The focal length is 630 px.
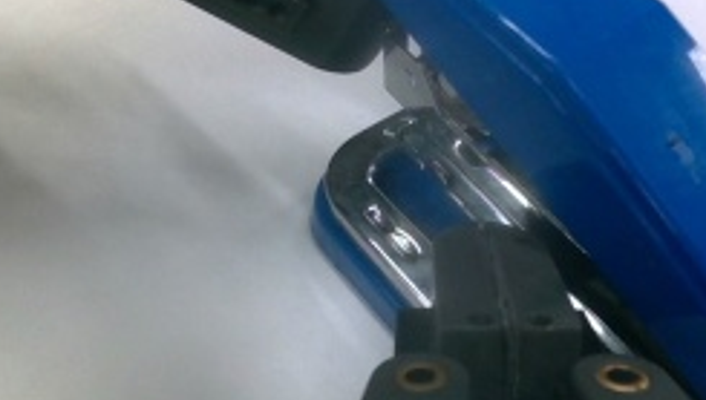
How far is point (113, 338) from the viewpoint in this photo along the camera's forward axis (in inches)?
5.01

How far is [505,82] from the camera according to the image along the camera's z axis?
0.080 m

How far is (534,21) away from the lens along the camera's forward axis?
0.081 m

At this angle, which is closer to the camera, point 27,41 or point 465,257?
point 465,257

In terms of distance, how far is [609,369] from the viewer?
6.0cm

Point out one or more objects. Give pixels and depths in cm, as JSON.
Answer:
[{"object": "blue lid", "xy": [681, 139], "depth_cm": 7.5}]

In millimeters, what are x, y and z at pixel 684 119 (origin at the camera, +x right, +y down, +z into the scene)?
(41, -10, 74)

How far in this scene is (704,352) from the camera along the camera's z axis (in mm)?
73

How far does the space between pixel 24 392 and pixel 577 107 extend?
0.364ft

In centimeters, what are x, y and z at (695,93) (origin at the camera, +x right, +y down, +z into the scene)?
(4.2, -1.3, 7.3)

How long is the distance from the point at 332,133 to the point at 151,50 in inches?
2.53

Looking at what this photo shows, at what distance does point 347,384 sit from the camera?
0.379 feet

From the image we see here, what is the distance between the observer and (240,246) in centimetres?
13.9

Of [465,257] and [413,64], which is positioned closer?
[465,257]

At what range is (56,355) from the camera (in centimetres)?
12.6

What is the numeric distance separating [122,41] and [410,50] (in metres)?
0.110

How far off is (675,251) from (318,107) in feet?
0.358

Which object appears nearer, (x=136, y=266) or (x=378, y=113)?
(x=136, y=266)
